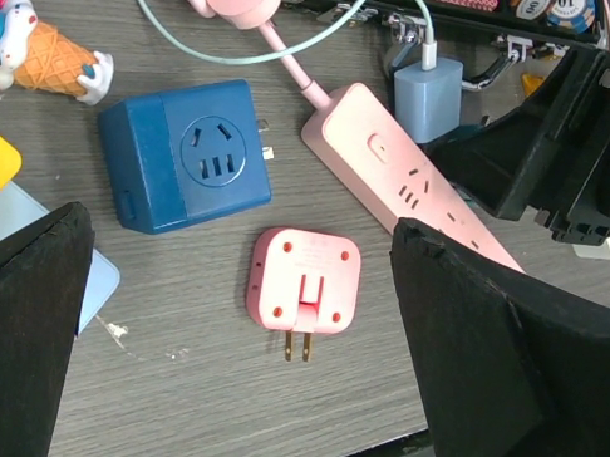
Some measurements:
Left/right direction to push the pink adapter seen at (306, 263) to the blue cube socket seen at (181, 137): left.
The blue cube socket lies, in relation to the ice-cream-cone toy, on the right side of it in the image.
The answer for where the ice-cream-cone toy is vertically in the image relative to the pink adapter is up.
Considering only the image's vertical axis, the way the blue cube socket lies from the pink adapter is up.
